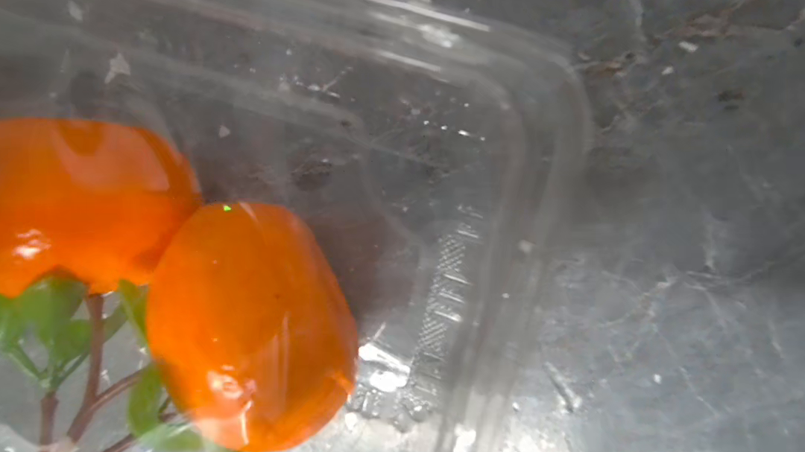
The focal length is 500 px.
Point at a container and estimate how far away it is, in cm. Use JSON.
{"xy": [350, 104], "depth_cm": 15.9}
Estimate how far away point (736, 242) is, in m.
0.140
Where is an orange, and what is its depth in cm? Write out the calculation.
Position in the image: (251, 322)
Edge pixels: (199, 210), (298, 444)
Apparent span = √((298 - 199)² + (444 - 210)²) = 254 px
True span ≈ 6.6 cm
Depth = focal length × true span / apparent span = 500 × 6.6 / 254 = 13.0 cm
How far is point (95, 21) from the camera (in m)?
0.175
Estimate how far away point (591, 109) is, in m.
0.143
